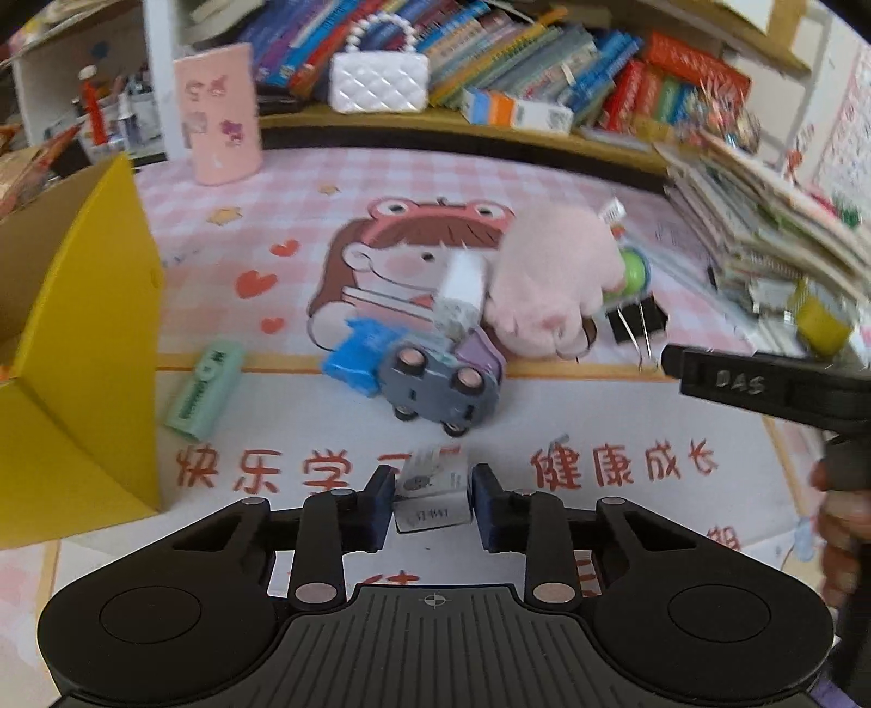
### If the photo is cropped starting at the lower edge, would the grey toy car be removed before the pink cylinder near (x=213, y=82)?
yes

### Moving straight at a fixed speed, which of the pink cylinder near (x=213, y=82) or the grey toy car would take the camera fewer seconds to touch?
the grey toy car

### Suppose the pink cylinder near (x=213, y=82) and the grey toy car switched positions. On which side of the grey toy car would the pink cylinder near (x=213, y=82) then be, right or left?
right

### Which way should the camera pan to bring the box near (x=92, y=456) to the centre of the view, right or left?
left

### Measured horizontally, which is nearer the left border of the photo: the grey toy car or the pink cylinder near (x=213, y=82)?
the pink cylinder

